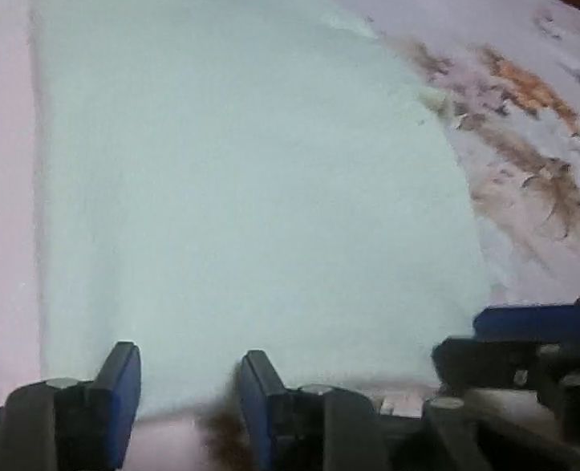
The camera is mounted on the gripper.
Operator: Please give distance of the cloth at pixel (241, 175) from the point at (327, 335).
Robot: The vector from the cloth at pixel (241, 175) to the point at (327, 335) has a length of 6.5 cm.
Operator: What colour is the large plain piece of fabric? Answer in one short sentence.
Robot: It is a pale mint green.
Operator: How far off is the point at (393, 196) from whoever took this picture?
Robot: The distance from the camera to the point at (393, 196) comes out to 23.5 cm.
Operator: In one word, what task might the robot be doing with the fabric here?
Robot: Folding
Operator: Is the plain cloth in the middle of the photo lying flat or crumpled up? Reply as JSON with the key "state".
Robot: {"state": "flat"}
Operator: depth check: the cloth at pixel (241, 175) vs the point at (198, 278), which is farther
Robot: Of the cloth at pixel (241, 175) and the point at (198, 278), the more distant from the viewpoint is the cloth at pixel (241, 175).
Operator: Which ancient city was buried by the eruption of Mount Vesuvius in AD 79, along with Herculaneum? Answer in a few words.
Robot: The Roman city of Pompeii
